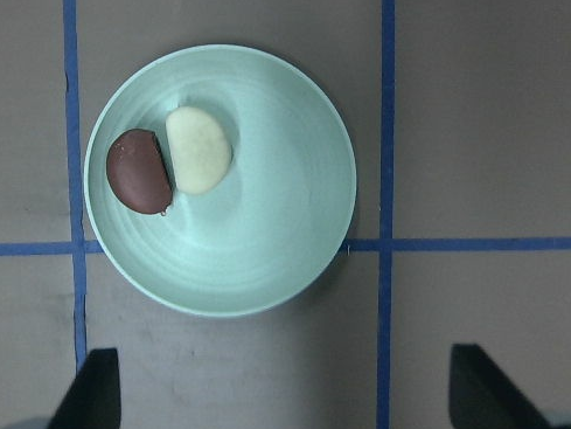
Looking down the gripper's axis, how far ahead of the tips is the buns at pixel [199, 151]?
23 cm ahead.
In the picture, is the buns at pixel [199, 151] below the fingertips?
No.
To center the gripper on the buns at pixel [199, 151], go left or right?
Left, that's it.
